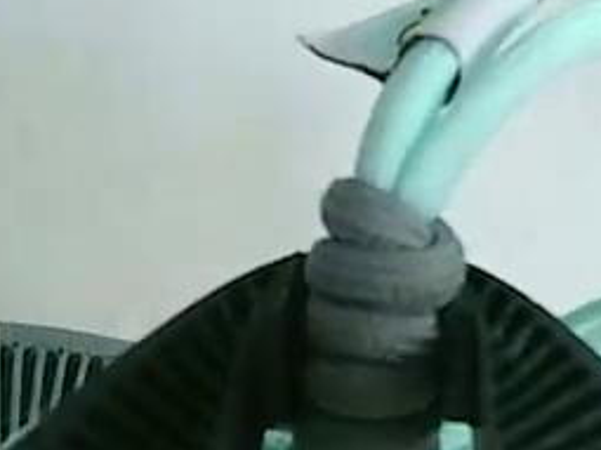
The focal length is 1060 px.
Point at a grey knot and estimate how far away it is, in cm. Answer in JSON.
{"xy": [390, 265], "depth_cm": 12.3}
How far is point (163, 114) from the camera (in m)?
0.38
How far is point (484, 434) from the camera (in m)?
0.10
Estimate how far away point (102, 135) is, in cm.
37.0
